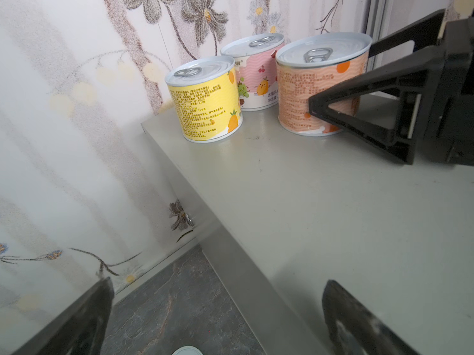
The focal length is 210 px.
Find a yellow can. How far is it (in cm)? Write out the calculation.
Position in the image: (204, 103)
Opposite edges: (176, 110), (238, 89)
Apparent size = √((238 - 176)² + (110 - 89)²) = 65 px
Physical size ≈ 6.8 cm
Depth = focal length × physical size / apparent size = 210 × 6.8 / 65 = 22.0 cm
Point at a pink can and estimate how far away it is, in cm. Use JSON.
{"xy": [253, 81], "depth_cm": 24.0}
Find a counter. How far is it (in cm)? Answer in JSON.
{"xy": [333, 192], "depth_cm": 14.8}
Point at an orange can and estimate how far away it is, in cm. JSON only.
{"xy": [296, 87], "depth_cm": 18.2}
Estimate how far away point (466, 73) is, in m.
0.11
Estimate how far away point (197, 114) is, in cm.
21.4
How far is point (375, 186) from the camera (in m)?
0.14
